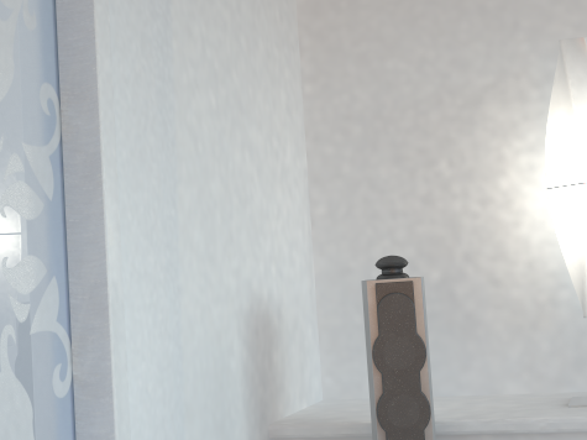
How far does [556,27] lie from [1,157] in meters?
2.39

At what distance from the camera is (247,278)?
363 centimetres

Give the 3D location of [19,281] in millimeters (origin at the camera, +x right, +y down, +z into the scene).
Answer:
(-617, 137, 2480)

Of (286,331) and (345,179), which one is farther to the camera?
(345,179)

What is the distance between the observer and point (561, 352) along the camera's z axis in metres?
4.05

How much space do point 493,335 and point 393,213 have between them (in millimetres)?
600

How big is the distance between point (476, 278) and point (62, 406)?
6.51ft

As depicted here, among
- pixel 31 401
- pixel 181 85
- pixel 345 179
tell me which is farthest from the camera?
pixel 345 179

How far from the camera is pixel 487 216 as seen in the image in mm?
4146

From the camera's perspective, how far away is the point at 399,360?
10.7 feet

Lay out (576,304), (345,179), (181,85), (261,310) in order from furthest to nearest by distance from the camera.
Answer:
(345,179)
(576,304)
(261,310)
(181,85)

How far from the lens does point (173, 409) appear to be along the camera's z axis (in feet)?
9.84

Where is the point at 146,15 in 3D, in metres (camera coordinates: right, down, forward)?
(-0.41, -0.57, 3.02)

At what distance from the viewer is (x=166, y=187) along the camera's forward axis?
3060 mm

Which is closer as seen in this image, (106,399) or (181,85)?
(106,399)

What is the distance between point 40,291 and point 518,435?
169 centimetres

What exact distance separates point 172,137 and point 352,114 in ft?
4.41

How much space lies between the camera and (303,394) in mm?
4097

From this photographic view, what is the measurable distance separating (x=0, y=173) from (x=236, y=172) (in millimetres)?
1255

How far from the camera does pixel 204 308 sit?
326 centimetres

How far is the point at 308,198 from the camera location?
4.35m

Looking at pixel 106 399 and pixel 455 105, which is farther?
pixel 455 105

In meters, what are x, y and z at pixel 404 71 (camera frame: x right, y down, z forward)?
(0.44, -0.58, 4.26)
